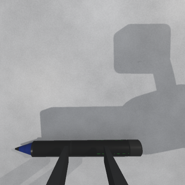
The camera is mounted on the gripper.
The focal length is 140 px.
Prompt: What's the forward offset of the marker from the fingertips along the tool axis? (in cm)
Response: 0.8 centimeters

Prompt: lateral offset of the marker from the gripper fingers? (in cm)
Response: left 0.2 centimeters

